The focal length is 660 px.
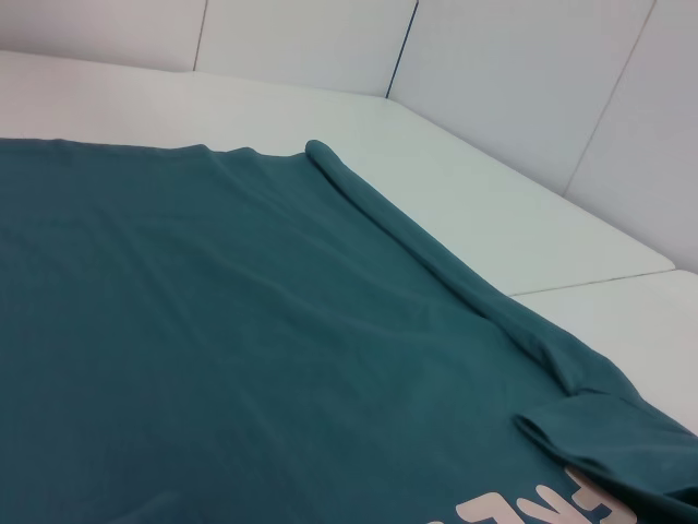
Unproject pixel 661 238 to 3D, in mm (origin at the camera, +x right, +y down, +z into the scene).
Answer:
(408, -36, 857)

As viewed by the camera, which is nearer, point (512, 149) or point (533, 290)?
point (533, 290)

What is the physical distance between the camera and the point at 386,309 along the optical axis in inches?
19.46

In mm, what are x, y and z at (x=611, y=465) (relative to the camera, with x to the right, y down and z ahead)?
(162, 120, 403)

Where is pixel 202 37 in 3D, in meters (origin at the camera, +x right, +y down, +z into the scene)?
(-0.189, -0.311, 0.908)

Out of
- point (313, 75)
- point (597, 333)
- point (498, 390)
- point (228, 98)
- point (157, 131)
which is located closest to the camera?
point (498, 390)

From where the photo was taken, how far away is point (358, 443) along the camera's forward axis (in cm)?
35.4

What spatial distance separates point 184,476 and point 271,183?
38.8cm

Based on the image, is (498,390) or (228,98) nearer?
(498,390)

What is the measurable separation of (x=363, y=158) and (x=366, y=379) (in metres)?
0.462

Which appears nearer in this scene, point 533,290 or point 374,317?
point 374,317

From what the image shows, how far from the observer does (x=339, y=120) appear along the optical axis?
0.945m

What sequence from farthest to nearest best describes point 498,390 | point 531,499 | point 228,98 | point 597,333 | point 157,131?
point 228,98 > point 157,131 > point 597,333 > point 498,390 > point 531,499

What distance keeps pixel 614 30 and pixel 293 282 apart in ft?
2.104

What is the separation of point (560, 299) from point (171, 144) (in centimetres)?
40.5

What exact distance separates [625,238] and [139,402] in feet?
2.330

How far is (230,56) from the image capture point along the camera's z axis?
948 mm

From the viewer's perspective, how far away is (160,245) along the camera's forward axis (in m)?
0.478

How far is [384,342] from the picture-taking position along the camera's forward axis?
0.452 meters

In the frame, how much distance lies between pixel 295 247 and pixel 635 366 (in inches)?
11.47

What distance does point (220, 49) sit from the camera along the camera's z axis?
93.4cm

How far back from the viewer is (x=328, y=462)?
0.335m

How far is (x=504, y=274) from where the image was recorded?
2.065ft
